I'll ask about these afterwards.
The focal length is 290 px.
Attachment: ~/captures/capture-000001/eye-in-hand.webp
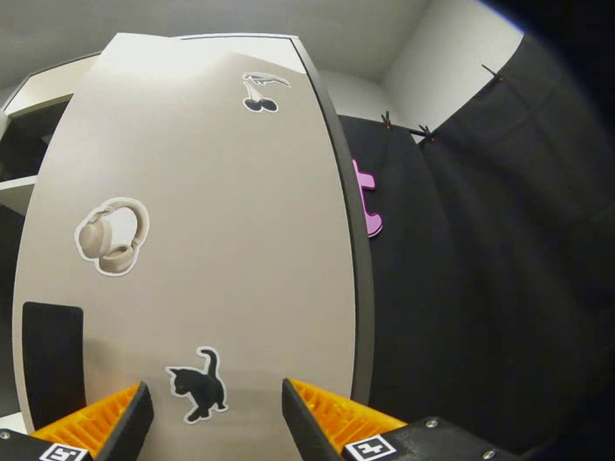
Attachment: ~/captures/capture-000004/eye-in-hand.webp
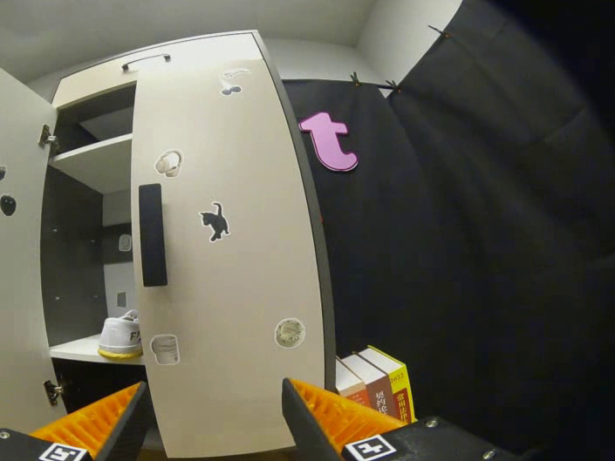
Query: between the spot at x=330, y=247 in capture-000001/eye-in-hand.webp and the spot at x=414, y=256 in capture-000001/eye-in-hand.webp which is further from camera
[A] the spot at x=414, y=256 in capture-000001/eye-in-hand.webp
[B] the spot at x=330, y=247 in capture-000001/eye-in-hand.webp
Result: [A] the spot at x=414, y=256 in capture-000001/eye-in-hand.webp
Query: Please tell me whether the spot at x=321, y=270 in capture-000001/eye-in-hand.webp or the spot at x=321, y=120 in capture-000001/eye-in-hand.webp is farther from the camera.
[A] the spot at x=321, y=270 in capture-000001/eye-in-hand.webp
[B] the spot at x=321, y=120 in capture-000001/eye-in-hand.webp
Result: [B] the spot at x=321, y=120 in capture-000001/eye-in-hand.webp
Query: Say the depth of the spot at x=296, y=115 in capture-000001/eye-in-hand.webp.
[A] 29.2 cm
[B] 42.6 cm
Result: [A] 29.2 cm
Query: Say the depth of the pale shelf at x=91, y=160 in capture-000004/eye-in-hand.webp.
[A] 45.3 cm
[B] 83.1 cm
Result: [A] 45.3 cm
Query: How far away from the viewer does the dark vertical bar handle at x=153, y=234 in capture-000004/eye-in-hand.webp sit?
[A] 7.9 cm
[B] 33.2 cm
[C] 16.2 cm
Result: [B] 33.2 cm
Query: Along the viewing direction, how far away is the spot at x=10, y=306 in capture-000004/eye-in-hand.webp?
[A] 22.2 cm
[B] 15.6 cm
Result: [A] 22.2 cm
